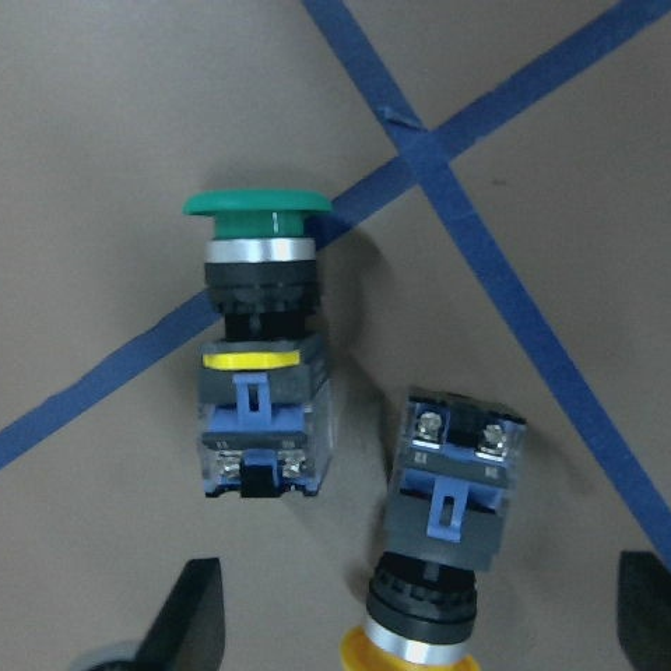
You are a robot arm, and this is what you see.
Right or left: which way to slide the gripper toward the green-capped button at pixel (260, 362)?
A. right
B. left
B
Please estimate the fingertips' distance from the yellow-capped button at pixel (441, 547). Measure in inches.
0.4 inches
